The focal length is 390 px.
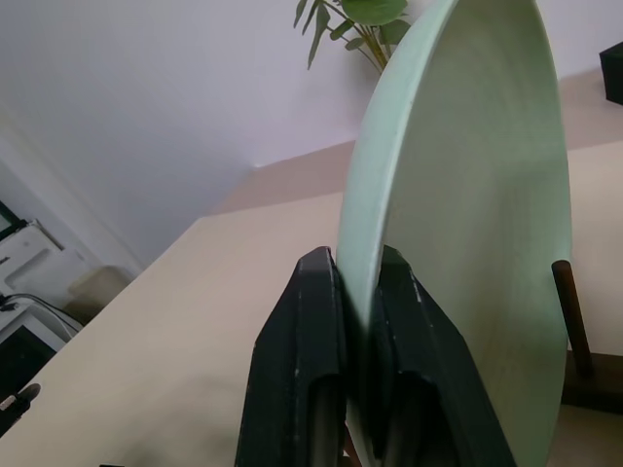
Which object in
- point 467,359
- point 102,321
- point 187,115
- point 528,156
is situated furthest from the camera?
point 187,115

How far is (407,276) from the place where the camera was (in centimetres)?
7.2

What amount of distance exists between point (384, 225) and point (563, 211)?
0.171 metres

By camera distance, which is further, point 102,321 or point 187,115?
point 187,115

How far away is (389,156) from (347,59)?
63.5 centimetres

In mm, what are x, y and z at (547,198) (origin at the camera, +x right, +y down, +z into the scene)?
(121, -18, 192)

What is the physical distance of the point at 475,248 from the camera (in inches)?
6.51

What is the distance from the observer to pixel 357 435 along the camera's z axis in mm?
71

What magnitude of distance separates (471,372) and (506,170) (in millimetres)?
146

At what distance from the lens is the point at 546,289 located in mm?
191

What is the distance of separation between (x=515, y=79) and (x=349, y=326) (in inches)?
5.70

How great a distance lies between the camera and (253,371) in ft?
0.200

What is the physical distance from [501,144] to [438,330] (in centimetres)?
13.9

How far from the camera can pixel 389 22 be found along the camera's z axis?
497 millimetres

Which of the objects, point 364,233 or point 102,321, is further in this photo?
point 102,321

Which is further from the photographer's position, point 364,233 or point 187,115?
point 187,115

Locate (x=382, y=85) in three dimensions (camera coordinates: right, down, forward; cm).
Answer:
(1.6, -3.2, 8.2)

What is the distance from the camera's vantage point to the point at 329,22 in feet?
1.820

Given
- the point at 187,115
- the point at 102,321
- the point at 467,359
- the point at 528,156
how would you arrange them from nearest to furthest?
the point at 467,359 < the point at 528,156 < the point at 102,321 < the point at 187,115

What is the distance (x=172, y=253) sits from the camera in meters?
0.751

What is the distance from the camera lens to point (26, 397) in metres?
0.227

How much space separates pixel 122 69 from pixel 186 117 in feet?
0.618

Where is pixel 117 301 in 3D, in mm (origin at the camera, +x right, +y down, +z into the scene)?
(-349, 122, 706)
